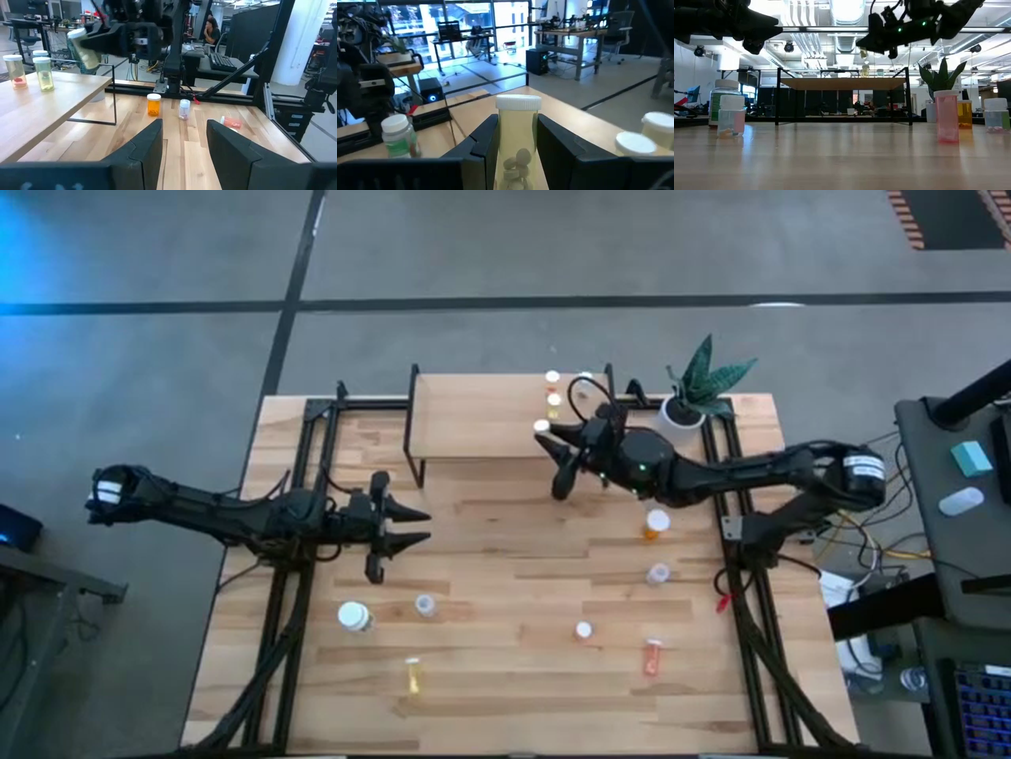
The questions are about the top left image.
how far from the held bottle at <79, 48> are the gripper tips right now around 24.4 cm
